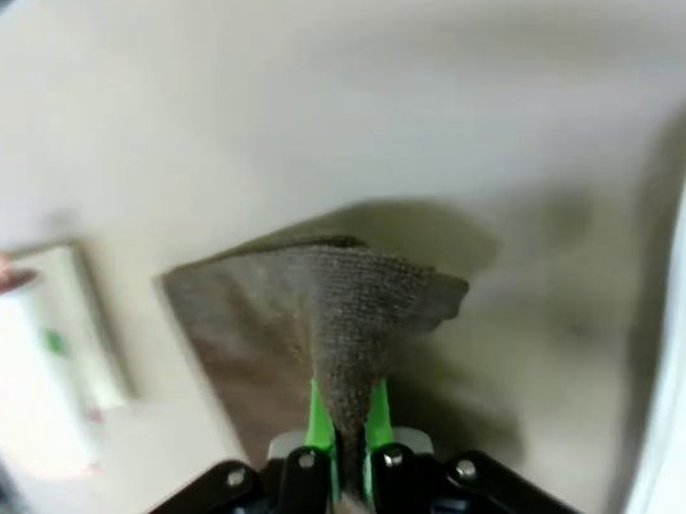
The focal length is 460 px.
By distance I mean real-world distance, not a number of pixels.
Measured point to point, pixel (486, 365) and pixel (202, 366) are 12.6 cm apart.
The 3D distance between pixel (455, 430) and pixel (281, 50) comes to 16.9 cm.
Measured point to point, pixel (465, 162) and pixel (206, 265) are 11.9 cm apart.
